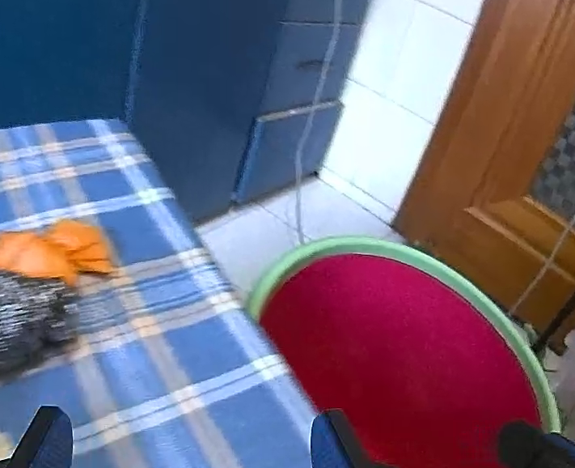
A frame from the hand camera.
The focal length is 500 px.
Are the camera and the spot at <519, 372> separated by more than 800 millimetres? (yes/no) No
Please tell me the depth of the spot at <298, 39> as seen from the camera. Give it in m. 1.103 metres
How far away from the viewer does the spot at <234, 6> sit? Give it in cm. 87.3 centimetres
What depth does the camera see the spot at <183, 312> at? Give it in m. 0.263 metres
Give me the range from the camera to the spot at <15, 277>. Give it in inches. 7.9 inches
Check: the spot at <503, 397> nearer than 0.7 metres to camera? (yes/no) Yes
